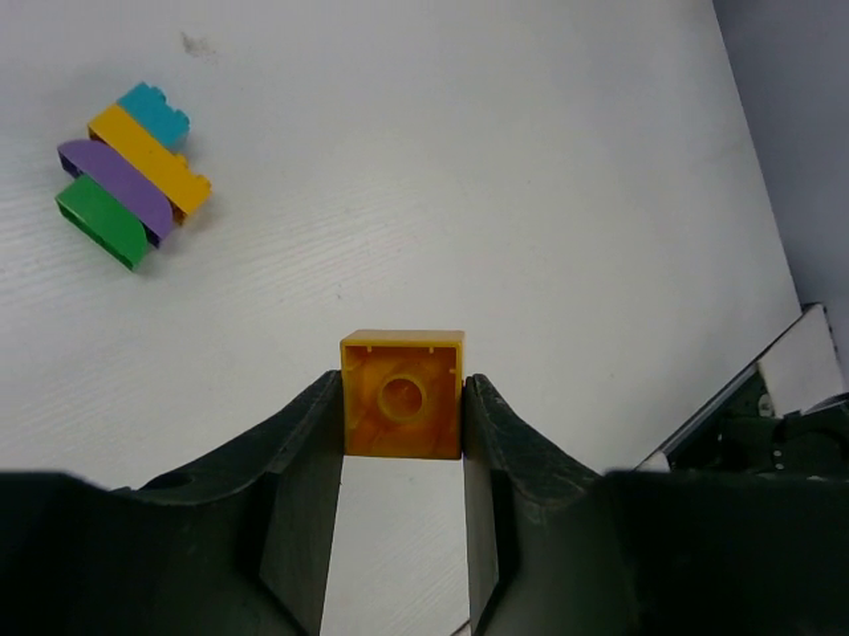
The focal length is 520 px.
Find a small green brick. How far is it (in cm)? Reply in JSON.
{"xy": [86, 204], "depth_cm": 25.4}
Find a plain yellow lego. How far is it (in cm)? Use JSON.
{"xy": [113, 126], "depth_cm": 26.2}
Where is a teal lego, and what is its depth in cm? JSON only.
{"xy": [146, 105], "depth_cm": 27.1}
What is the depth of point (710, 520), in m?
0.03
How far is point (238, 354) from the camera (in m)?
0.32
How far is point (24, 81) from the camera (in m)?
0.27
